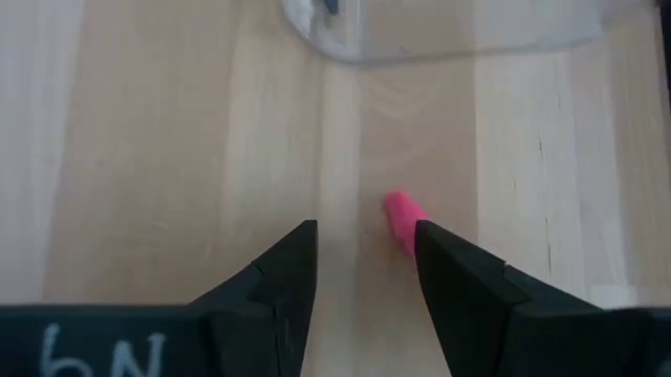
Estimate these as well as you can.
Question: the point at 634,132 further from lens than the point at 470,207
Answer in JSON.
Answer: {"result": true}

Question: the point at 152,124 further from lens than the point at 589,354
Answer in JSON.
Answer: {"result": true}

Question: How far is the point at 470,207 to the point at 589,354 in millimeters? Answer in JSON.
Answer: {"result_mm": 93}

Question: what depth is the point at 610,282 at
Give it in millimeters. Answer in JSON.
Answer: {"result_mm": 141}

